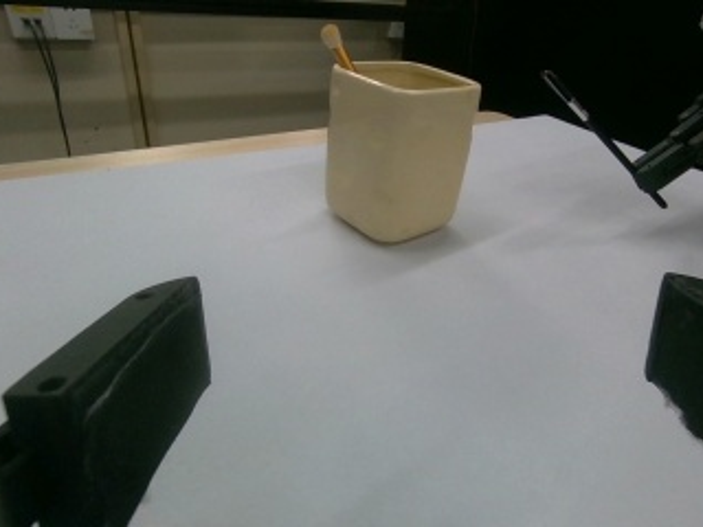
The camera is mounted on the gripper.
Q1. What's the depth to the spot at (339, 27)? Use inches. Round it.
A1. 66 in

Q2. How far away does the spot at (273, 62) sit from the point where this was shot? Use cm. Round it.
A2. 158 cm

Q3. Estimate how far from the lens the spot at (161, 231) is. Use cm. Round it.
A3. 34 cm

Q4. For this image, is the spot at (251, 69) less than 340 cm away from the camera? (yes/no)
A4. yes

